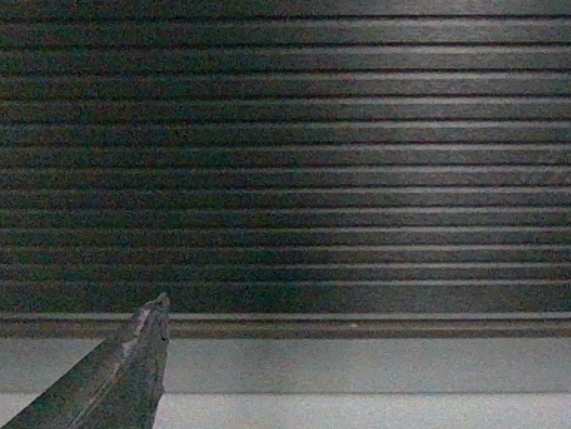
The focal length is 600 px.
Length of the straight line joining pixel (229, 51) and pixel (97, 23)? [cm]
10.5
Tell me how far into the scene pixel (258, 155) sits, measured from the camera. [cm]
52.8
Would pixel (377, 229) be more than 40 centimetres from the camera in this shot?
yes
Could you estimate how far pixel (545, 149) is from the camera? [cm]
49.5
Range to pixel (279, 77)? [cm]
48.7
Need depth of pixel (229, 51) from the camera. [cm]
47.9
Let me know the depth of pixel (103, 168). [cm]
55.0
